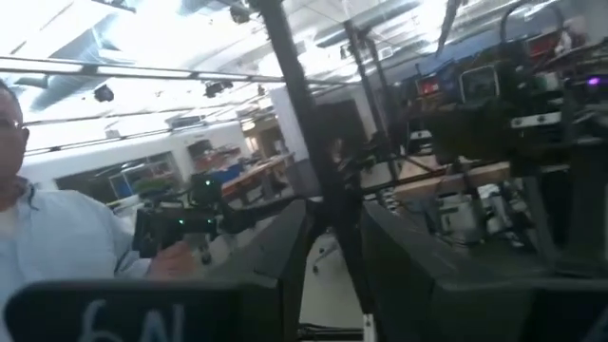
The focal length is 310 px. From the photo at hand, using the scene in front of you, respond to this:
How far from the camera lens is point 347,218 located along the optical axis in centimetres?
58.6

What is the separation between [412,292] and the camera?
0.068 meters

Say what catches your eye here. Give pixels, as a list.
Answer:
- light shirt (57,248)

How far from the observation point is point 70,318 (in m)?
0.035

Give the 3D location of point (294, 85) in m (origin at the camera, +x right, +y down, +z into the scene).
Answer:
(-0.017, -0.152, 0.550)

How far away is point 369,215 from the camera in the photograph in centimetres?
9.7

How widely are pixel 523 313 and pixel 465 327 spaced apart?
1.4 cm

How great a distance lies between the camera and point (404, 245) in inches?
2.97

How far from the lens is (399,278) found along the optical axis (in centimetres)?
7.5

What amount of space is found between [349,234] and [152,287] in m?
0.581

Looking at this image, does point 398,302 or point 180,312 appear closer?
point 180,312

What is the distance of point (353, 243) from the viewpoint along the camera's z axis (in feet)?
1.985

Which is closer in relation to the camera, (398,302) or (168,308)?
(168,308)

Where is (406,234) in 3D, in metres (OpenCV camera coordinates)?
(0.027, 0.017, 0.083)

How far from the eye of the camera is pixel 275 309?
6.1 cm

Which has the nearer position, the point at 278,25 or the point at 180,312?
the point at 180,312

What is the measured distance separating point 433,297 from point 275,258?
0.033 metres

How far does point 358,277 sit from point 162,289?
25.12 inches
